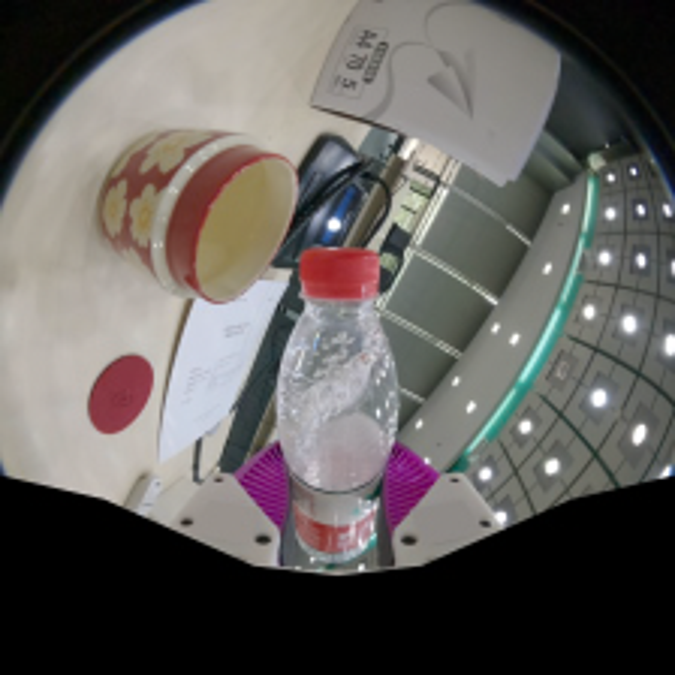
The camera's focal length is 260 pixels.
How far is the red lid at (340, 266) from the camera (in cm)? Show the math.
Actual span ≈ 1.6 cm
Edges: (340, 248), (340, 296)
Span in pixels = 296 − 248 = 48 px
Depth = focal length × actual span ÷ span in pixels = 260 × 1.6 ÷ 48 = 8.7 cm
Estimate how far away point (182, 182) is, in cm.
7.1
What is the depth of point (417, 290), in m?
4.616
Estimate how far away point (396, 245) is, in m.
3.936
